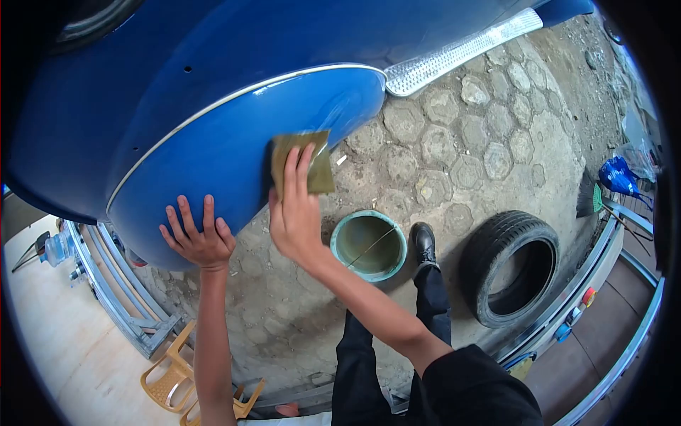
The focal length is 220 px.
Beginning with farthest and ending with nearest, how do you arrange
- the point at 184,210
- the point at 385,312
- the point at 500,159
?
1. the point at 500,159
2. the point at 385,312
3. the point at 184,210

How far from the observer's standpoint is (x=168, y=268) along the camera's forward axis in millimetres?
1212

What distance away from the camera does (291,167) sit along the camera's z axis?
297 mm

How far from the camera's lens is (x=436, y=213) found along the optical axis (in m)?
0.964

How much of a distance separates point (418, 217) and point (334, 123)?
77.0 cm

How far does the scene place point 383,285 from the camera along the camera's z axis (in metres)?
1.044

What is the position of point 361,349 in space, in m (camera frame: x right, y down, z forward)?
(0.083, 0.465, 0.691)

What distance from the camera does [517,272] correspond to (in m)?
1.016

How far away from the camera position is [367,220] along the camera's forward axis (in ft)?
3.262

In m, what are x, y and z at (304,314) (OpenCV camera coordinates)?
(-0.207, 0.561, 1.231)

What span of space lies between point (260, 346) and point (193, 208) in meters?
1.495

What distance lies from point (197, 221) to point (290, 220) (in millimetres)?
139

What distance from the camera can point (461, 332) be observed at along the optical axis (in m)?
1.180

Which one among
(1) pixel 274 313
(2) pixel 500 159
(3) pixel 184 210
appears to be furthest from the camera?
(1) pixel 274 313

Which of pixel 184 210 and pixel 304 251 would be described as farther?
pixel 304 251

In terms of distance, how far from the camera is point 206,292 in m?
0.310

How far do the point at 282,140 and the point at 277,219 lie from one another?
10.9cm

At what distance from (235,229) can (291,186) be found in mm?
139

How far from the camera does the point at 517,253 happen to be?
0.965 meters

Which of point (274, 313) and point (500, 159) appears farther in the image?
point (274, 313)

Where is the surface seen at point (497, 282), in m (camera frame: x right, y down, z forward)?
(0.969, 0.369, 1.033)

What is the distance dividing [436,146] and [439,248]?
0.501 m

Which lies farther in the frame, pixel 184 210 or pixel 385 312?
pixel 385 312
